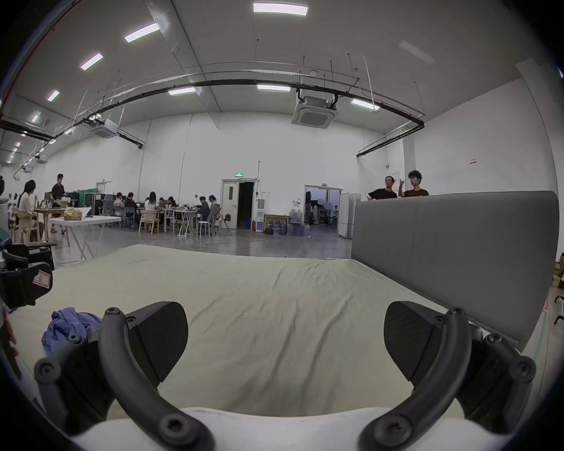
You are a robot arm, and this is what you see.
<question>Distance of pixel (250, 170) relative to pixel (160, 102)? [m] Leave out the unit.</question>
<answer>5.30</answer>
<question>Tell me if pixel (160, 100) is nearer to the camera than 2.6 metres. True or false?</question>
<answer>False.</answer>
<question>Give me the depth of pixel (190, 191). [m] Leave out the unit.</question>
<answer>6.98</answer>
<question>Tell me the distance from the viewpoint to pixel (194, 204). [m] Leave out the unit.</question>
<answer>7.06</answer>
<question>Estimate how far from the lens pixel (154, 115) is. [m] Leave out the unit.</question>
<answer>5.99</answer>
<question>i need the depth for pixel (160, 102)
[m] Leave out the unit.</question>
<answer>5.12</answer>
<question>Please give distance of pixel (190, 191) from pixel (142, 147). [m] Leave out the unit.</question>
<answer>3.84</answer>
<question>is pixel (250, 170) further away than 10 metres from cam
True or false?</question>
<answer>False.</answer>
